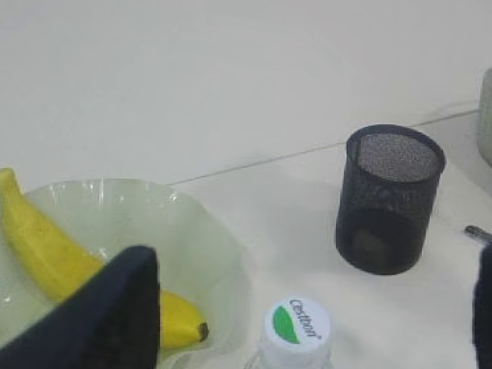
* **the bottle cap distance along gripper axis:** 5.5 inches.
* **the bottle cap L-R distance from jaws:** Left by 0.3 inches.
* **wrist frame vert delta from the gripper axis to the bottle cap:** Down by 4.7 inches.
